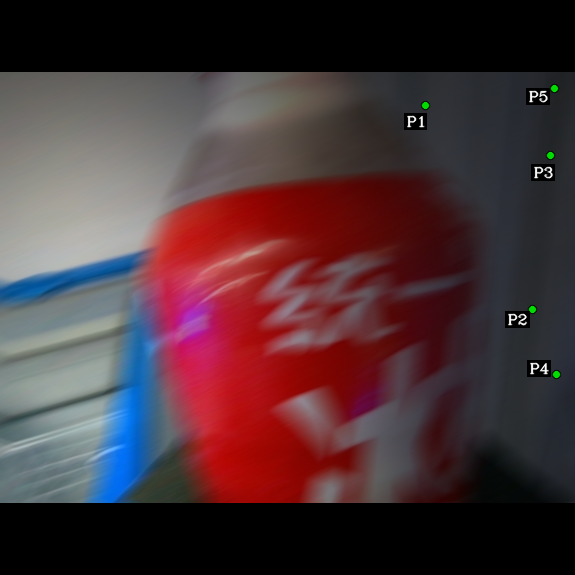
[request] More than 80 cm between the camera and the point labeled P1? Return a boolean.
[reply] false
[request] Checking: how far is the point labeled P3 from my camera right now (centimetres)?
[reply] approx. 30.7 cm
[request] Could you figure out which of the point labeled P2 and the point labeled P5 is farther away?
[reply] the point labeled P2
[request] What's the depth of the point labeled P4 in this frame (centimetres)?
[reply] approx. 34.3 cm
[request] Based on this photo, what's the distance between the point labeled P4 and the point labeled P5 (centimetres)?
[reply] approx. 25.4 cm
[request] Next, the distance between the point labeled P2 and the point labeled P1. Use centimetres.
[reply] approx. 29.1 cm
